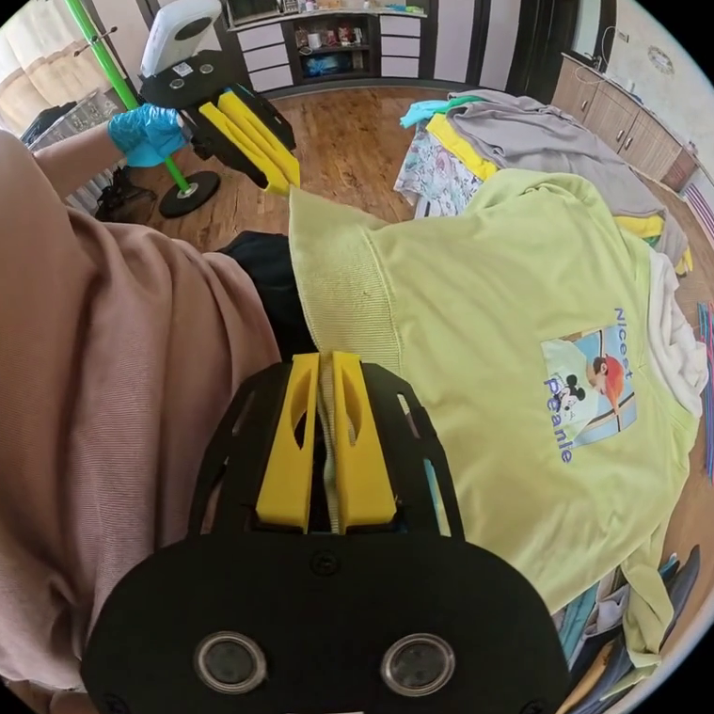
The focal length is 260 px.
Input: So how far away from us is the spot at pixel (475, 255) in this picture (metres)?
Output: Roughly 0.315 metres from the viewpoint.
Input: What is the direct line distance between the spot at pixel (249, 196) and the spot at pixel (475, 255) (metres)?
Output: Roughly 1.594 metres in a straight line.
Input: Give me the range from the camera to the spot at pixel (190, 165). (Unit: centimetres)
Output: Around 158.1 centimetres.
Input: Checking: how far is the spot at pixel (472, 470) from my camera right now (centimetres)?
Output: 24.1 centimetres or so.
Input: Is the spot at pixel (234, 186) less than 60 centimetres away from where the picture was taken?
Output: No.
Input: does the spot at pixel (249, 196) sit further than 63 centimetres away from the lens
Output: Yes.
